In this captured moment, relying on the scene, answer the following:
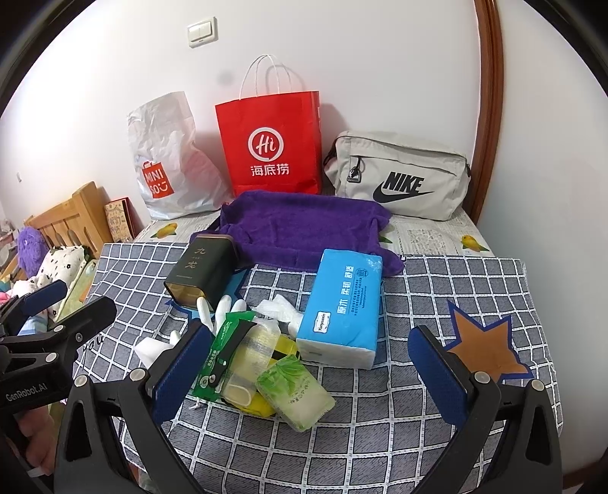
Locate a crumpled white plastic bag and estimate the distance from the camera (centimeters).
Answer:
(279, 308), 32.6 centimeters

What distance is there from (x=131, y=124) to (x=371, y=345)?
0.640m

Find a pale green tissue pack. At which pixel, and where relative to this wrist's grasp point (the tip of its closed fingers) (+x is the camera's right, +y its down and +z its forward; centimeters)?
[294, 391], offset (-1.6, 10.0, 8.2)

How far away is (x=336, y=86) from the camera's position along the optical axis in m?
0.487

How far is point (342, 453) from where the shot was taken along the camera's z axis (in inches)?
6.96

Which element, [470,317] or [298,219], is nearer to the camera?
[470,317]

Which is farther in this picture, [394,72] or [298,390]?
[394,72]

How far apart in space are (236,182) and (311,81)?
1.110 feet

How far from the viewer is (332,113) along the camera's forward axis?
0.537m

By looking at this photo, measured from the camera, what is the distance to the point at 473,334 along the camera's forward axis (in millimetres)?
272

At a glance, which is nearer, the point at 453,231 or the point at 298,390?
the point at 298,390

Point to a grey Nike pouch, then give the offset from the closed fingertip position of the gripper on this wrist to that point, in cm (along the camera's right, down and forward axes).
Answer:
[399,175], offset (20.0, -22.1, 34.1)

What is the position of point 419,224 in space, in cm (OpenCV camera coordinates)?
(25.4, -7.9, 48.9)

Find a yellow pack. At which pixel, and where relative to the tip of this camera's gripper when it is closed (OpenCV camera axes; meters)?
[262,403], offset (-0.051, 0.117, 0.081)

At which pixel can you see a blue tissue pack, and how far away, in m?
(342, 308), 0.262 m

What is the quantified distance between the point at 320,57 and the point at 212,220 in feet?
1.674

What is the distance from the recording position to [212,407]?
225 millimetres

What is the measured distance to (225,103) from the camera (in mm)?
426

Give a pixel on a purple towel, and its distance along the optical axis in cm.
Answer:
[304, 228], 48.6 cm

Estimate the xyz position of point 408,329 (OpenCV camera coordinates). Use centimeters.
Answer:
(14.0, 10.0, 29.7)

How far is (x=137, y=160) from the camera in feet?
1.408

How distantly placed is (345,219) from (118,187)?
913mm

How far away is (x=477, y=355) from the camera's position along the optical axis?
24.3 centimetres
